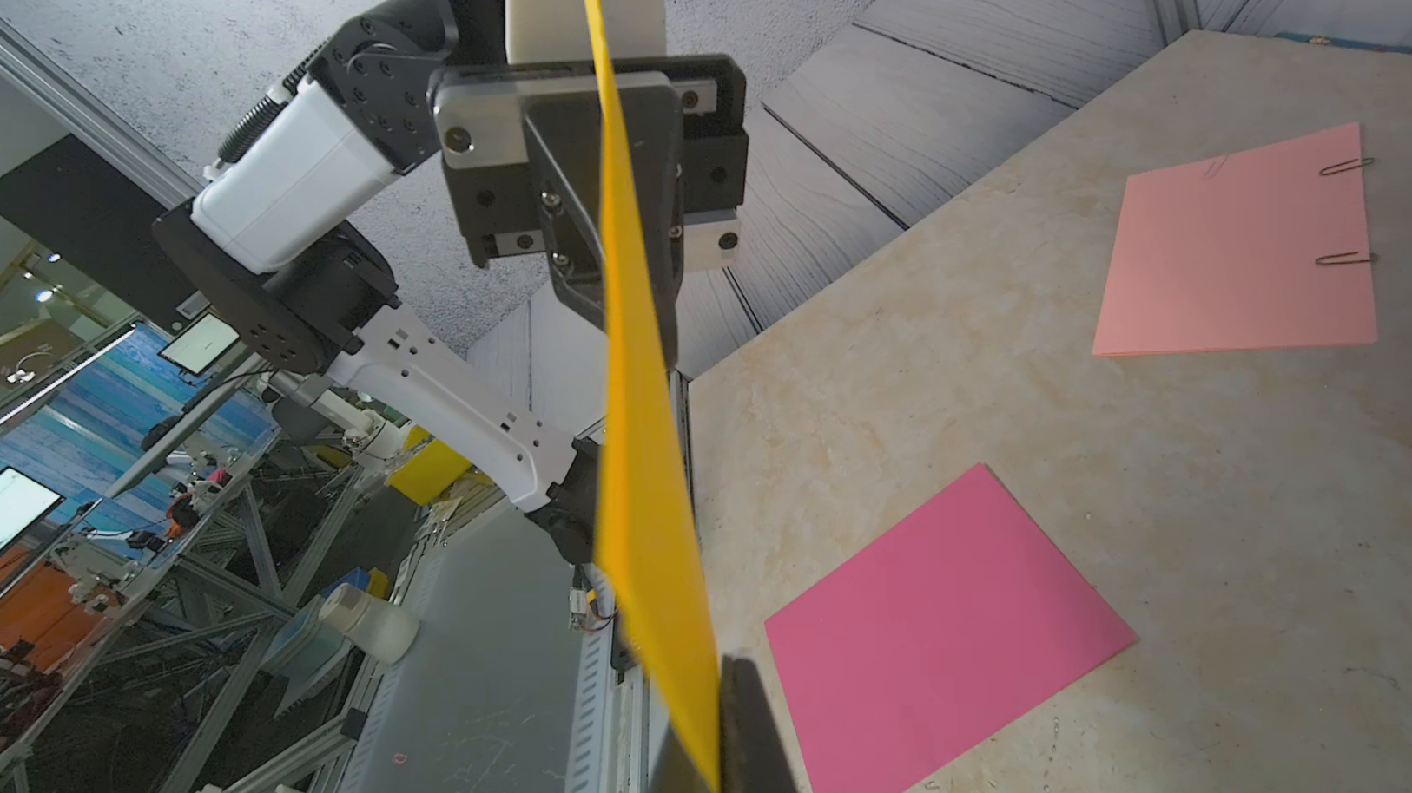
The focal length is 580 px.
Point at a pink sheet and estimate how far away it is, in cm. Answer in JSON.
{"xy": [940, 636], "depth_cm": 37.6}
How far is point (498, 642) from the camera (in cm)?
65.9
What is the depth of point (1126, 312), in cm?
44.6
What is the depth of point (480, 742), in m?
0.571
